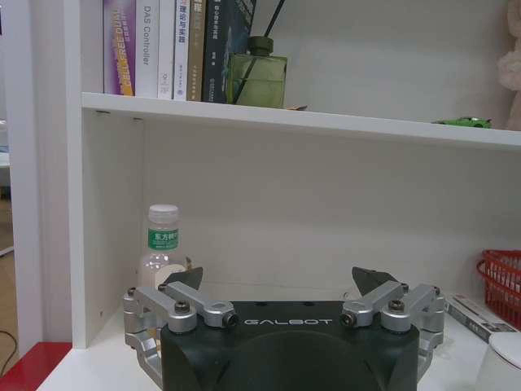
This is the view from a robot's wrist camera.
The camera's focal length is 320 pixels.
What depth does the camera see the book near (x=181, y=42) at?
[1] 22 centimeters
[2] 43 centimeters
[2] 43 centimeters
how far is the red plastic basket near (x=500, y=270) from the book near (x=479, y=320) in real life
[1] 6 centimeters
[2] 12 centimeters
[2] 12 centimeters
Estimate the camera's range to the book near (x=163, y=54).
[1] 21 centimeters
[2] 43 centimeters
[2] 43 centimeters
